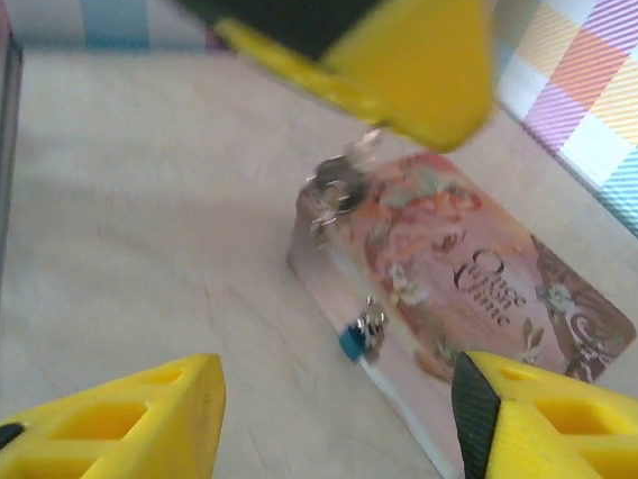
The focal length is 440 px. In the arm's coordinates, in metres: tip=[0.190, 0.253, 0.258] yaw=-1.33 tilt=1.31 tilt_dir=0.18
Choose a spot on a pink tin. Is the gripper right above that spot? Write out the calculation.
Pink tin: at (474, 278)
Spot straight below the gripper: below the image
Offset right in the image ≈ 0.146 m
Offset up in the image ≈ 0.179 m
Image right, in the arm's axes = (cos(yaw), sin(yaw)) = (cos(-1.33), sin(-1.33)) = (0.238, -0.971)
Image up, in the arm's axes = (-sin(yaw), cos(yaw)) = (0.971, 0.238)
Move = offset right · image right + offset up · image up = 0.146 · (0.238, -0.971) + 0.179 · (0.971, 0.238) = (0.209, -0.099) m
Target = tip + move = (0.190, 0.253) + (0.209, -0.099) = (0.399, 0.154) m
Distance to move = √(0.209² + (-0.099)²) = 0.231 m
Lined up (within 0.02 m)? 0.231 ≥ 0.02, so no
